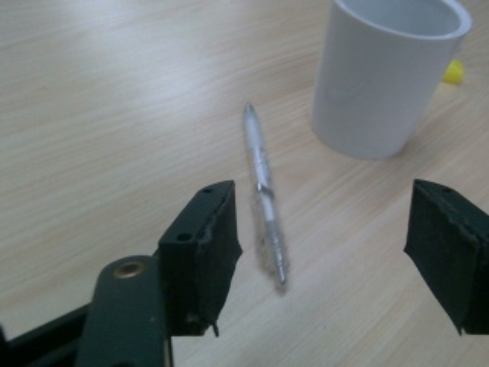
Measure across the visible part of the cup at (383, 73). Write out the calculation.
Physical size ≈ 7.8 cm
Edge pixels: (321, 61), (437, 85)
Apparent size = √((437 - 321)² + (85 - 61)²) = 118 px
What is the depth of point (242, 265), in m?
0.186
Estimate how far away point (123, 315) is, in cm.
5.6
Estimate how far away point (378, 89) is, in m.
0.211
